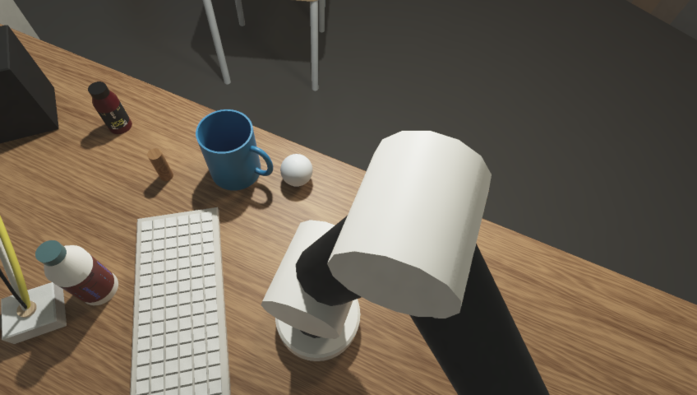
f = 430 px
Measured point to point, the bottle @ (109, 108) and the cylinder @ (160, 164) are 14.7 centimeters apart.
Pixel (465, 115) sits deeper in the scene than pixel (253, 139), by 113.8 centimeters.
The distance between the lens and the bottle @ (109, 108) is 74.9 centimeters.
The cylinder @ (160, 164) is at a depth of 72.0 centimeters.
The depth of the ball @ (296, 169) is 72.6 centimeters.
The range from the camera to pixel (403, 331) is 65.2 centimeters.
Pixel (565, 169) has a depth from the camera of 172.3 centimeters.
